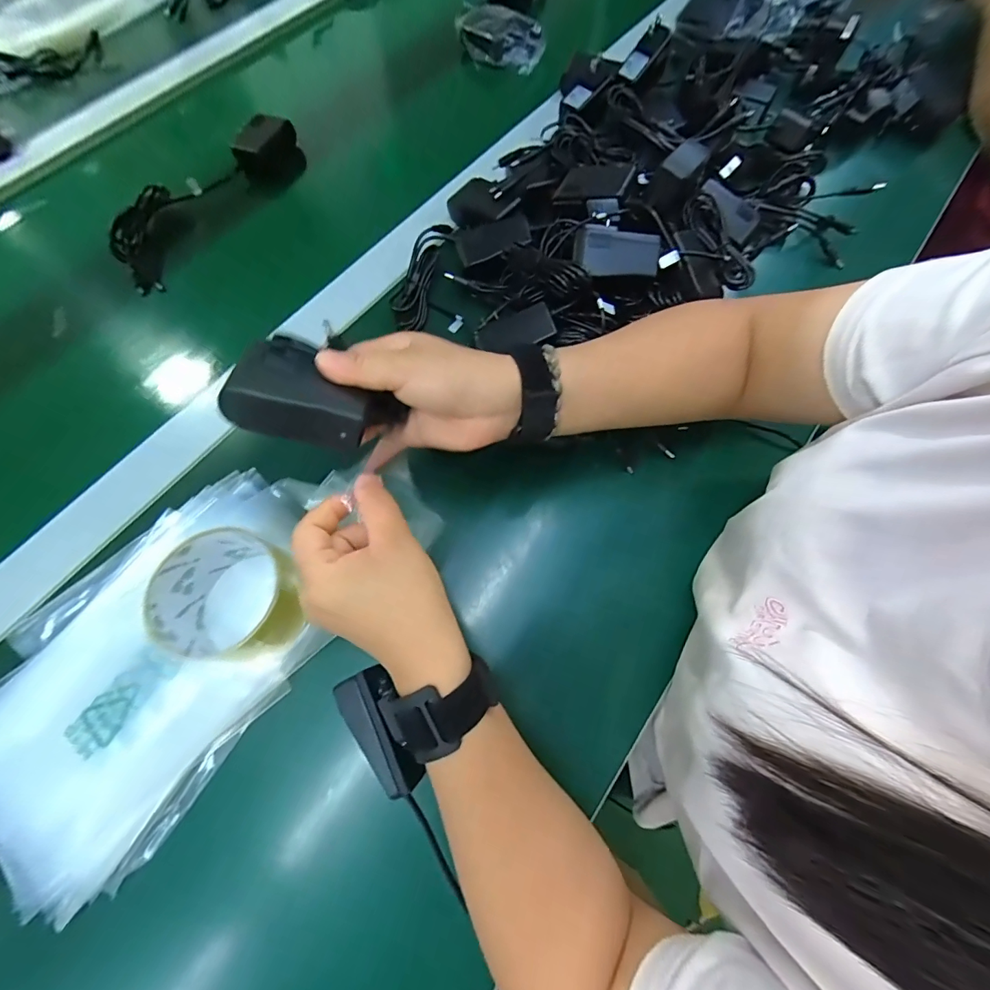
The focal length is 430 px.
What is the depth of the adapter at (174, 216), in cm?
48.7
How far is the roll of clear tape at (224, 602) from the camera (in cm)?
29.7
